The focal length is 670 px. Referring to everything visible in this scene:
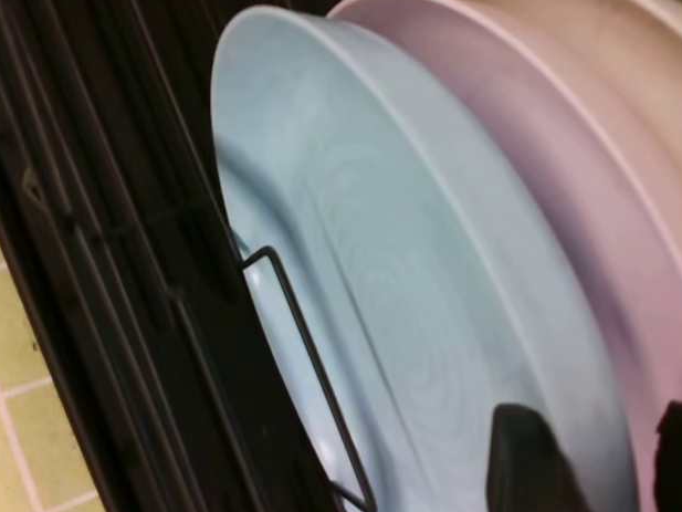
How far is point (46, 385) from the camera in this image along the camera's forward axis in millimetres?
264

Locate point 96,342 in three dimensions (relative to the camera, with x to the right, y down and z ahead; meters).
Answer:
(-0.096, 0.034, 0.264)

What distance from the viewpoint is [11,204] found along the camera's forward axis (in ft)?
0.86

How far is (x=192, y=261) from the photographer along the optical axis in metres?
0.28

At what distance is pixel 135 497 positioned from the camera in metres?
0.26

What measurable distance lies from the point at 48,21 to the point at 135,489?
188 millimetres

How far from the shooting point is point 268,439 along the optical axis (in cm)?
27.5

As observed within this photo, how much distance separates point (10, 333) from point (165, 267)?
64mm

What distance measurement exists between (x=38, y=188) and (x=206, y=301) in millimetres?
78

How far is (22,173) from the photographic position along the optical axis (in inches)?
10.42

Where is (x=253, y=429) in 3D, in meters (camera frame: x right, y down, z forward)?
(-0.036, 0.071, 0.274)

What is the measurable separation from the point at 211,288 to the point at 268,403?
53mm

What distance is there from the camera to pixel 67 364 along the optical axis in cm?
26.1

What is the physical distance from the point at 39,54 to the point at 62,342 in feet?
0.38

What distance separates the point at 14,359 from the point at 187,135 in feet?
0.37

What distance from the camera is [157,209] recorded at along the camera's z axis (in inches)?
10.81

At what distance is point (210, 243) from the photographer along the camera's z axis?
0.913 ft

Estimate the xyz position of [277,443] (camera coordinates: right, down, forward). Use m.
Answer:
(-0.026, 0.078, 0.276)
